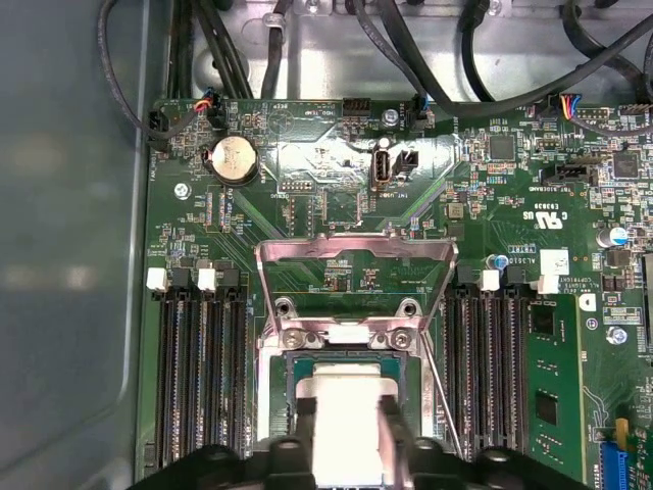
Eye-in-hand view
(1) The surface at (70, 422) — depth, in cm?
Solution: 13.3 centimeters.
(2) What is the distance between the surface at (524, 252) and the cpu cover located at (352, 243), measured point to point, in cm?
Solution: 7.8 centimeters.
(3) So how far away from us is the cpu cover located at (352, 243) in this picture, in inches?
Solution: 7.1 inches.
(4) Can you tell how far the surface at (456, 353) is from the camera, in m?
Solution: 0.175 meters.
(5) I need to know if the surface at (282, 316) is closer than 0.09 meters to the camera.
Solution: No.
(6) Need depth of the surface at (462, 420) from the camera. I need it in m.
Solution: 0.173 meters.
